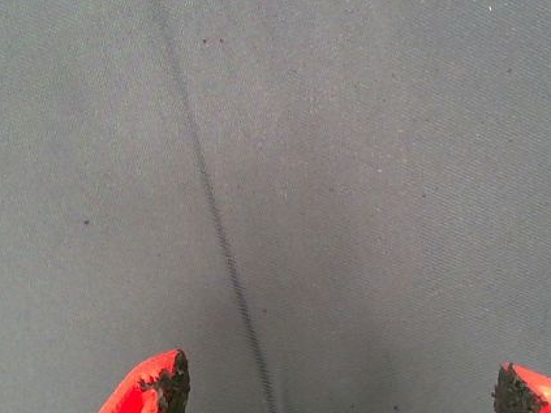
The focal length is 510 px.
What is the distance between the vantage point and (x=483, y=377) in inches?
7.33

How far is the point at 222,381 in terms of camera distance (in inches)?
7.05

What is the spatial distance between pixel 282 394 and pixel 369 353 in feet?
0.116

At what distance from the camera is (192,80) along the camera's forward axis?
0.570 ft

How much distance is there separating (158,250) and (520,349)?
0.462 ft

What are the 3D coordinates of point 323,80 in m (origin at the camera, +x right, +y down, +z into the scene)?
(0.017, -0.043, 0.177)

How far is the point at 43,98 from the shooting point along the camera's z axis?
0.560 ft

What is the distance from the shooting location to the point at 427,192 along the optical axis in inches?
7.14

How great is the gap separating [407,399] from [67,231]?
0.449 feet

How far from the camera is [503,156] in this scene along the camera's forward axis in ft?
0.600

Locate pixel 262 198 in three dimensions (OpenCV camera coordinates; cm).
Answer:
(-0.4, -0.2, 17.7)

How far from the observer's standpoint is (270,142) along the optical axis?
17.6 centimetres

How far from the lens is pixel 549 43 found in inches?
7.15

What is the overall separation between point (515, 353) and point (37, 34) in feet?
0.665

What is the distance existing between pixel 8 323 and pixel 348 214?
12.3 centimetres

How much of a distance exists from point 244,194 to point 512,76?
0.105 m

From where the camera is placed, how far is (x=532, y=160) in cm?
18.4

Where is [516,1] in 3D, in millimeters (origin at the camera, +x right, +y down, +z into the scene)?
(85, -72, 180)
